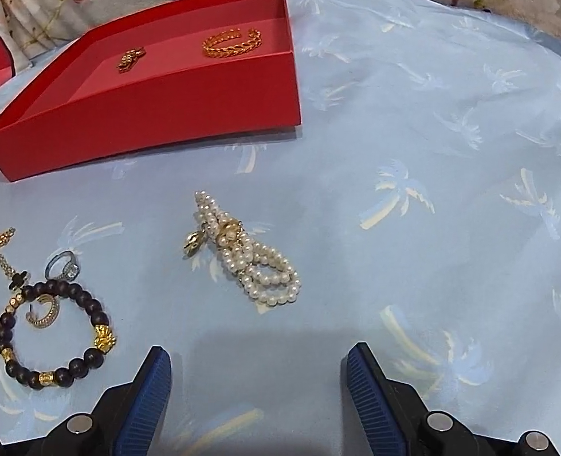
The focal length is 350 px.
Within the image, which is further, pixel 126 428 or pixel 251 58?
pixel 251 58

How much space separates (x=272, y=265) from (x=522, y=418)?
0.397ft

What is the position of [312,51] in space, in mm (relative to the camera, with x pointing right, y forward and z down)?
(32, 317, -173)

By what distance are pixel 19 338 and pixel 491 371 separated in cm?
20.9

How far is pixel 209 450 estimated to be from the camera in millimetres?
100

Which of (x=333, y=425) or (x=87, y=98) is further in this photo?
(x=87, y=98)

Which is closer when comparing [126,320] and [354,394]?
[354,394]

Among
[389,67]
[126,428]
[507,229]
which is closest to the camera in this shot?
[126,428]

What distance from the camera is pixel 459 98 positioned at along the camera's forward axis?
0.256 meters

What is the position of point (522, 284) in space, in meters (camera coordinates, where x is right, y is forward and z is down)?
(0.113, 0.135, 0.023)

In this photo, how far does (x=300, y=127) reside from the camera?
23.1cm

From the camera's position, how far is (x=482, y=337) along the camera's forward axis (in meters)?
0.121

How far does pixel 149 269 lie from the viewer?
6.15 inches

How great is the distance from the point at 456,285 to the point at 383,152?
0.099m

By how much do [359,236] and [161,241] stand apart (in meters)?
0.095

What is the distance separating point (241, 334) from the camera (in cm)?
13.1

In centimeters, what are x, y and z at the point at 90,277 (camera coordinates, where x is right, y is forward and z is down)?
(-9.3, 15.5, 2.3)

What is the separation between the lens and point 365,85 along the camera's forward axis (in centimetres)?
26.9

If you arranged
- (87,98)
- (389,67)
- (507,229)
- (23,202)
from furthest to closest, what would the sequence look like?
(389,67) > (23,202) > (87,98) > (507,229)

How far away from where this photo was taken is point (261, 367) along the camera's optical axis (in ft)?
0.396

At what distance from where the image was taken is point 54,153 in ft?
0.699

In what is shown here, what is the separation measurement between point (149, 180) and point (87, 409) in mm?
137

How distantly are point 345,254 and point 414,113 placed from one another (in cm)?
14.7
